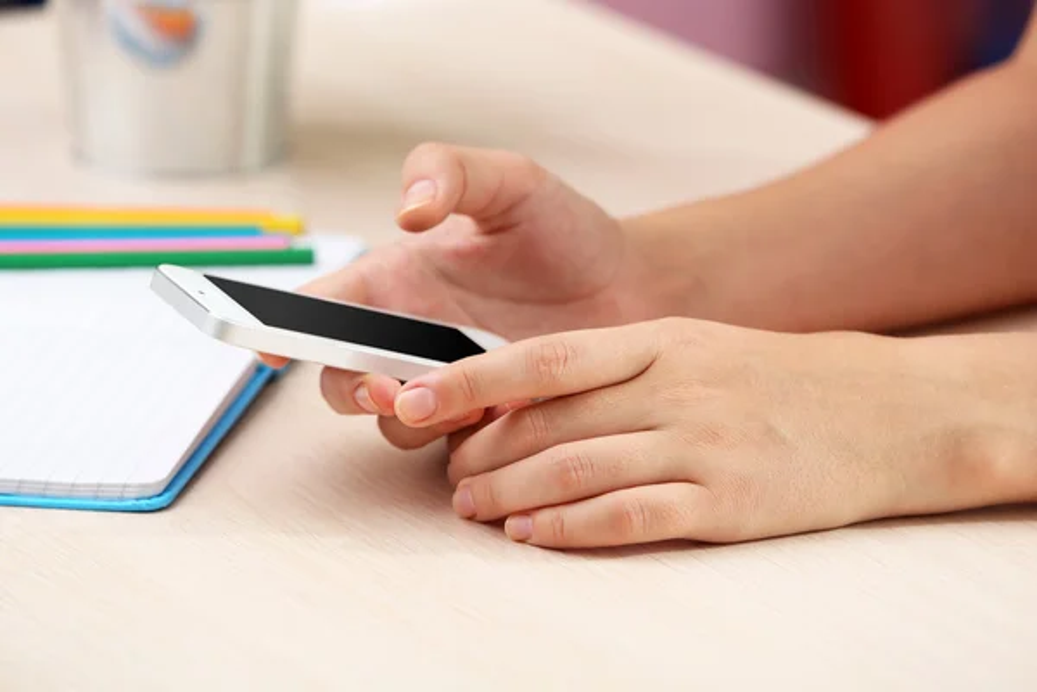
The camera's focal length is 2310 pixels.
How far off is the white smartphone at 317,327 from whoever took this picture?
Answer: Depth: 26.5in.
